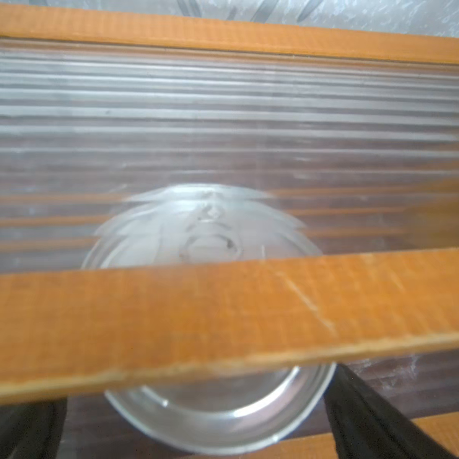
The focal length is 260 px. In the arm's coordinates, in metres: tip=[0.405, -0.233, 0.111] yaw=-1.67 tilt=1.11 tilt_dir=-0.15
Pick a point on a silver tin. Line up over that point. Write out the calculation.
Silver tin: at (191, 413)
Spot straight below the gripper: (193, 374)
Error right in the picture ≈ -0.005 m
Error up in the picture ≈ -0.013 m
Picture right, in the arm's axes = (cos(yaw), sin(yaw)) = (cos(-1.67), sin(-1.67)) = (-0.099, -0.995)
Picture up, in the arm's axes = (-sin(yaw), cos(yaw)) = (0.995, -0.099)
Move = error right × picture right + error up × picture up = -0.005 × (-0.099, -0.995) + (-0.013) × (0.995, -0.099) = (-0.012, 0.006) m
Target = tip + move = (0.405, -0.233) + (-0.012, 0.006) = (0.393, -0.227) m
Distance to move = √((-0.012)² + 0.006²) = 0.013 m
Already lined up (within 0.02 m)? 0.013 < 0.02, so yes
